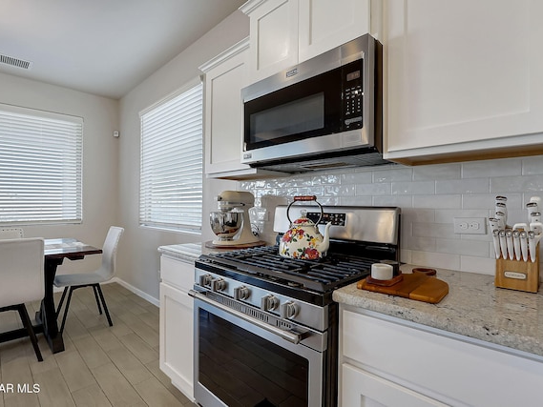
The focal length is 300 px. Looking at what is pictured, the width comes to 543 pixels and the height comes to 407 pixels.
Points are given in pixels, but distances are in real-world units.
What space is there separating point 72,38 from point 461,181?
3.42 meters

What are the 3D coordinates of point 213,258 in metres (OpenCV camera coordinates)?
(-0.29, 0.28, 1.49)

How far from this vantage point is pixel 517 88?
0.87 metres

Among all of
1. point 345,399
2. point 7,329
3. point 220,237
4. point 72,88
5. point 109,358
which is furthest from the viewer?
point 72,88

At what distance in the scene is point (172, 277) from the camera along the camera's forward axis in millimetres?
1840

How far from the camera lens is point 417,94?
107 centimetres

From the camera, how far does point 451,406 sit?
760mm

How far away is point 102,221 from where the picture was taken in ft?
14.5

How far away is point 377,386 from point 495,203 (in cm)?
82

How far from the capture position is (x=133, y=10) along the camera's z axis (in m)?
2.38

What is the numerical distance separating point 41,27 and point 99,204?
2.40 metres

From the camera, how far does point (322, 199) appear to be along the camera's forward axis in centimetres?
174

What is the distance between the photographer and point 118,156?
454 cm

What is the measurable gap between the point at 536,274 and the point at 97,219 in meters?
4.82

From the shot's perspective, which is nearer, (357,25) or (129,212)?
(357,25)

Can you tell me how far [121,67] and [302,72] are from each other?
2.95 meters

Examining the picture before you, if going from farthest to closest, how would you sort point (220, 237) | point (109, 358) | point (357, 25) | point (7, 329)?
point (7, 329), point (109, 358), point (220, 237), point (357, 25)

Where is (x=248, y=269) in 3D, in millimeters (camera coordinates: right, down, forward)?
(-96, 281, 1264)

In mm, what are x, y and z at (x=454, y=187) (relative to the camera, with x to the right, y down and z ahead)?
(786, -69, 1250)

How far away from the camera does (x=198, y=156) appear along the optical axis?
295 cm

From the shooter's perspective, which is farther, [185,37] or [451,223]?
[185,37]

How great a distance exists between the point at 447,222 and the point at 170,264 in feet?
5.07

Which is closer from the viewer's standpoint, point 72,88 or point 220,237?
point 220,237
